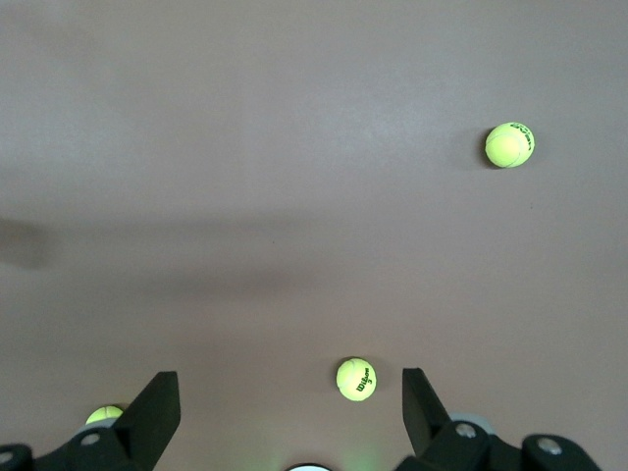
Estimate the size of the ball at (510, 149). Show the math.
Real size ≈ 6.4 cm
Edges: (510, 123), (510, 167)
Size in the image = 167 − 123 = 44 px
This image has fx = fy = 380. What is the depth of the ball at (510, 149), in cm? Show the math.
Distance from the camera = focal length × real size / size in the image = 380 × 6.4 / 44 = 55.3 cm
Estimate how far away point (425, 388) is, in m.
0.129
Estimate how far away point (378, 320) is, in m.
0.668
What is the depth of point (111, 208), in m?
0.640
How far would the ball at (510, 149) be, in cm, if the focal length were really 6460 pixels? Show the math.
Distance from the camera = focal length × real size / size in the image = 6460 × 6.4 / 44 = 939.6 cm
